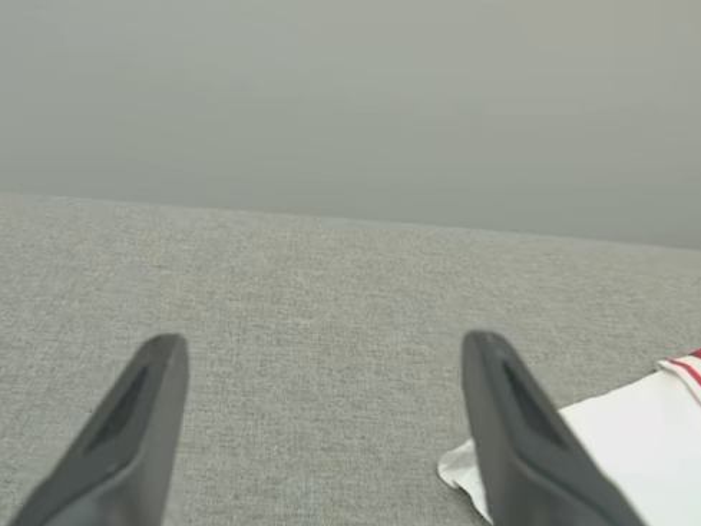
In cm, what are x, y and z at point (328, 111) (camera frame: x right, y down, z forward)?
(-2.0, -13.3, 62.1)

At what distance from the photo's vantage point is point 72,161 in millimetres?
654

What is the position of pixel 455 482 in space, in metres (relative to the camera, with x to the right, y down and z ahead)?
(0.036, 0.075, 0.239)

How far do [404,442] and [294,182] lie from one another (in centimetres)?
43.3

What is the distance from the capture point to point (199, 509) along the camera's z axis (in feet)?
0.71

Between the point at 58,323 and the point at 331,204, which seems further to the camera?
the point at 331,204

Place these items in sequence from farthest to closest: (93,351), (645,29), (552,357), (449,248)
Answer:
(645,29) > (449,248) > (552,357) > (93,351)

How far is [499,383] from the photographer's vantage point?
9.4 cm

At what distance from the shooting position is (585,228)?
2.216ft

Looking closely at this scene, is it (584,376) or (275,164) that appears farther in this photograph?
(275,164)

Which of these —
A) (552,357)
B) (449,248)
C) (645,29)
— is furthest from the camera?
(645,29)

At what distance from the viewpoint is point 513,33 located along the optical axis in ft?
1.92

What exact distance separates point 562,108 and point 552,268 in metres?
0.27

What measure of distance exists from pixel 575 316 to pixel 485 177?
32.2 cm

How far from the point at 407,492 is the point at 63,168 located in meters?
0.54

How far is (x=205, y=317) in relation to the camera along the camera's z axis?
306 millimetres

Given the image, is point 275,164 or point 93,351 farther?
point 275,164

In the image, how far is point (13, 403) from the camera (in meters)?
0.25

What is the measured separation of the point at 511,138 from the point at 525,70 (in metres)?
0.06

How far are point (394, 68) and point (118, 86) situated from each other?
0.797 feet

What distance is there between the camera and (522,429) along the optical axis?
0.09 meters

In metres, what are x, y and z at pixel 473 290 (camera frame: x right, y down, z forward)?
(0.061, 0.014, 0.356)

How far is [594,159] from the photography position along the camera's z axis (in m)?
0.64
